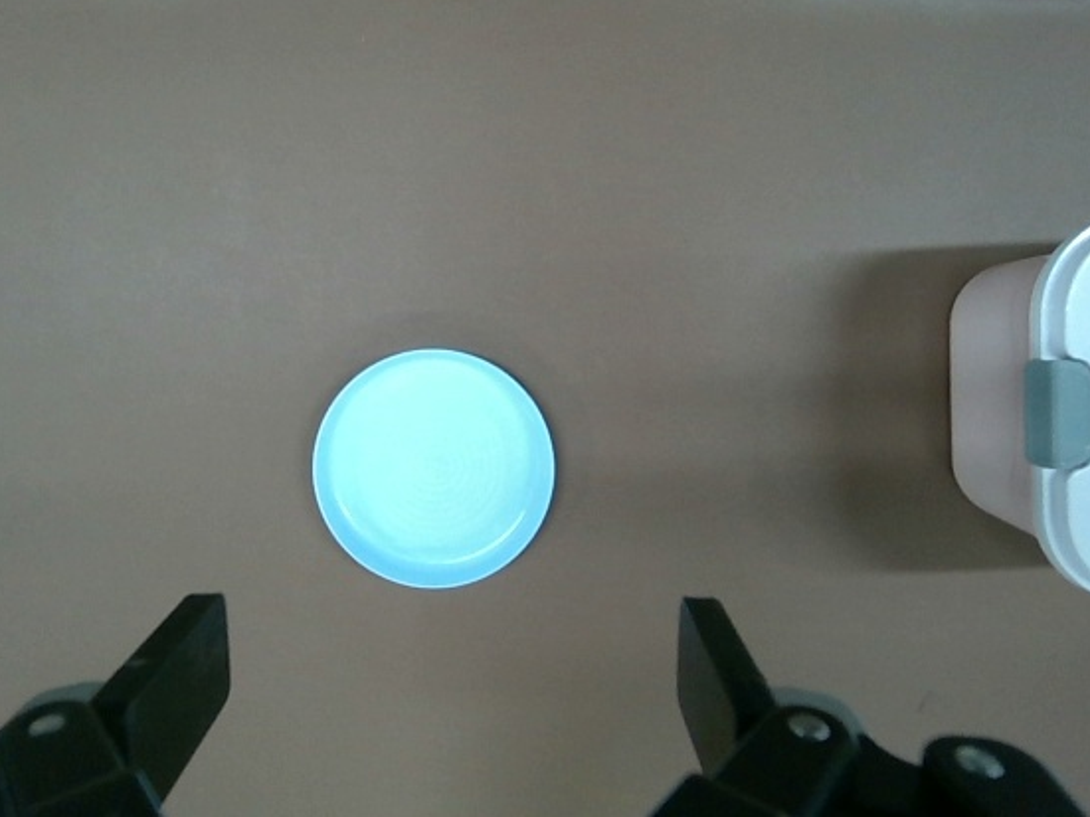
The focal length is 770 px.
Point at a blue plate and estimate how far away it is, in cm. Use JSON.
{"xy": [436, 467], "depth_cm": 60.3}
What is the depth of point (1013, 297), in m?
0.51
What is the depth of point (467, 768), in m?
0.61
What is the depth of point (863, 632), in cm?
61.3
